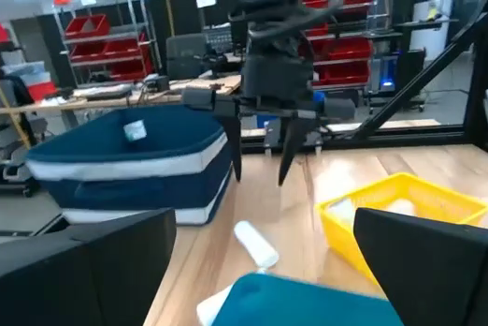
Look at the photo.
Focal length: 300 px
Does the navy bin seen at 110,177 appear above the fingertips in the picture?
yes
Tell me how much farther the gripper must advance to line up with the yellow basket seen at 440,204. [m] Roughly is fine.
0.23 metres
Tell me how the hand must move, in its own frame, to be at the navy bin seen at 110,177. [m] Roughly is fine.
left 0.18 metres, down 0.09 metres, forward 0.27 metres
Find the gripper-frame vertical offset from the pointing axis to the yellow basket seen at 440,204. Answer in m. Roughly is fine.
down 0.10 metres
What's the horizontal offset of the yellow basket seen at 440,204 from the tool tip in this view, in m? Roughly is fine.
right 0.23 metres
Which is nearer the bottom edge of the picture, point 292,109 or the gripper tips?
the gripper tips
